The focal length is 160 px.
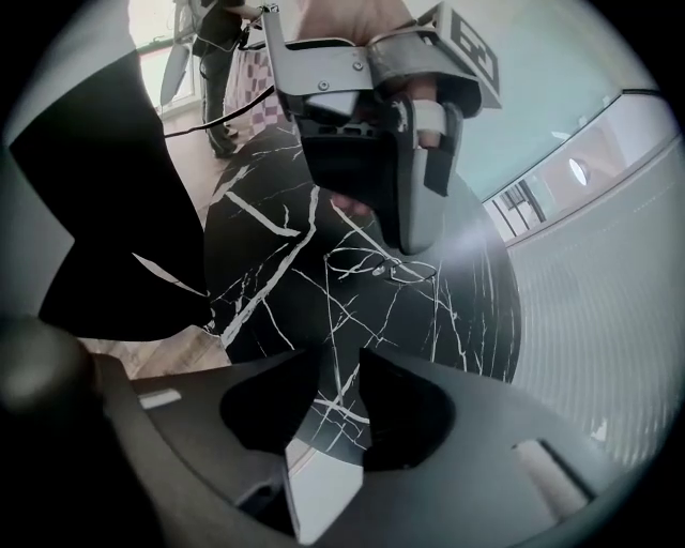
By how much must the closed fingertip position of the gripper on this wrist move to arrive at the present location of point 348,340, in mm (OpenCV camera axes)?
(15, 14, 39)

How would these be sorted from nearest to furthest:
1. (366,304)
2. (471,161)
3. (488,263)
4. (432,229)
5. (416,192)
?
(416,192) < (432,229) < (366,304) < (488,263) < (471,161)

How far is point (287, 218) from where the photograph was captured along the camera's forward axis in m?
0.170

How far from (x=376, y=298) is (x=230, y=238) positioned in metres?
0.165

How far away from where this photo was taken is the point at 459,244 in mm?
276

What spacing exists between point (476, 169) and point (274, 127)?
5.505ft

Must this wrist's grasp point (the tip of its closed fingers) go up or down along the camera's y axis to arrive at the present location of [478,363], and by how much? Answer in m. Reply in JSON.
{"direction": "down", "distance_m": 0.102}

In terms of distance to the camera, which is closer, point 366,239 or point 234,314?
point 234,314

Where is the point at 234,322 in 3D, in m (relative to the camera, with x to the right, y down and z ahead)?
(-0.090, 0.045, 0.120)

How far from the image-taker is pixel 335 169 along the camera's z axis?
0.108m

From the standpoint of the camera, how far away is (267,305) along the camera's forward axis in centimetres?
13.4

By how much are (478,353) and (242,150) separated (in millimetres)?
502

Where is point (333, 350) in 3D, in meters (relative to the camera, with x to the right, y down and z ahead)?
(-0.006, 0.073, 0.138)

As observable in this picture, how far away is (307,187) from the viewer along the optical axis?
0.640 feet

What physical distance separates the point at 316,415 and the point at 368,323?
10.0 cm

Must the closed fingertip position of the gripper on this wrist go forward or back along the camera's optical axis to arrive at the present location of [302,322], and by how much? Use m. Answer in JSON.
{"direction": "forward", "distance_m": 0.032}

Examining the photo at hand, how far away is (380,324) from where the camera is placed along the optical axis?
0.162 metres

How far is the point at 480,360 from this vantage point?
200mm

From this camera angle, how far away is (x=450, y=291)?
0.219m

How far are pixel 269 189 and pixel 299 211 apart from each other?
5.0 cm

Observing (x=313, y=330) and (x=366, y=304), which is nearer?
(x=313, y=330)

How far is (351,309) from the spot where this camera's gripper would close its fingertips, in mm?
56

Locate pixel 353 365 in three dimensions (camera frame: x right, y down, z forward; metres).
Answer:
(0.013, 0.090, 0.139)

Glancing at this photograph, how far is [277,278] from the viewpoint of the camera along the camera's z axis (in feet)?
0.476

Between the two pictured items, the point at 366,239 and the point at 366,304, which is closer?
the point at 366,304

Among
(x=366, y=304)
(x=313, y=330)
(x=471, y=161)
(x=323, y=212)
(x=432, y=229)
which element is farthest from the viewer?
(x=471, y=161)

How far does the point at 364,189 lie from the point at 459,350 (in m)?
0.249
